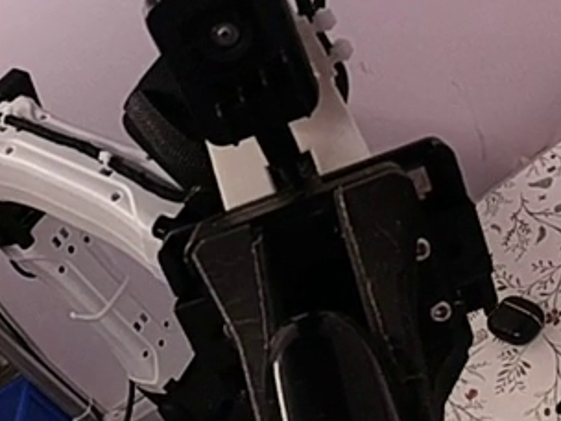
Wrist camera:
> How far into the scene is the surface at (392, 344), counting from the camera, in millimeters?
136 millimeters
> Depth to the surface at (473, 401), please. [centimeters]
52.5 centimeters
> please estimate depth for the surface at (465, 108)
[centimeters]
76.8 centimeters
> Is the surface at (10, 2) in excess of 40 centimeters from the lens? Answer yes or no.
yes
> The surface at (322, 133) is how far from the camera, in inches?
7.8 inches
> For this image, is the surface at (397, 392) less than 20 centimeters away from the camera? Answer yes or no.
yes
